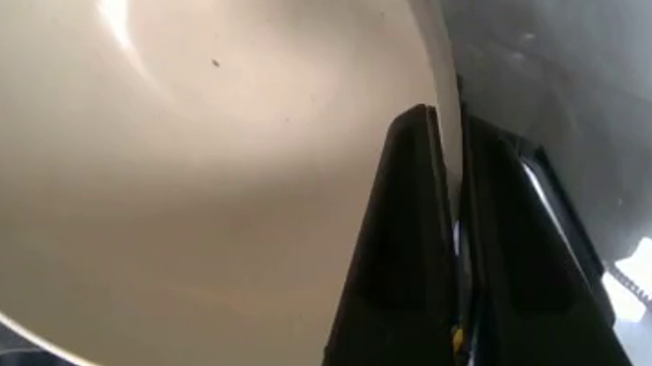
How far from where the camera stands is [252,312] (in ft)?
0.56

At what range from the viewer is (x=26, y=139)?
0.615 ft

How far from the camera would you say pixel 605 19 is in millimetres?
575

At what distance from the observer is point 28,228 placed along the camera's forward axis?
18.8 centimetres

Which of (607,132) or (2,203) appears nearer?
(2,203)

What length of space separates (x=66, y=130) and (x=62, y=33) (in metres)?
0.03

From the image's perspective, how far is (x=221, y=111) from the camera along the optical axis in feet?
0.60

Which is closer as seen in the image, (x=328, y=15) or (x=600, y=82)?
(x=328, y=15)

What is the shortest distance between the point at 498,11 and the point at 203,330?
54.1 cm

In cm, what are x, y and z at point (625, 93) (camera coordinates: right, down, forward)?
(31.4, -9.3, 58.9)

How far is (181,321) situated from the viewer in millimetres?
178

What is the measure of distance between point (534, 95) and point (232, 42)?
0.52 meters

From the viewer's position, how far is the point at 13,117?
0.18m

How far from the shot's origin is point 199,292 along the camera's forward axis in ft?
0.60

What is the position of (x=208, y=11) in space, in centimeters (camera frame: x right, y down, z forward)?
(-3.2, -4.8, 17.1)

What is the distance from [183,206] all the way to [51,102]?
4.9 cm

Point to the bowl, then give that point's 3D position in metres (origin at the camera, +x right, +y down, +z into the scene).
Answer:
(133, 93), at (-0.058, -0.028, 0.191)
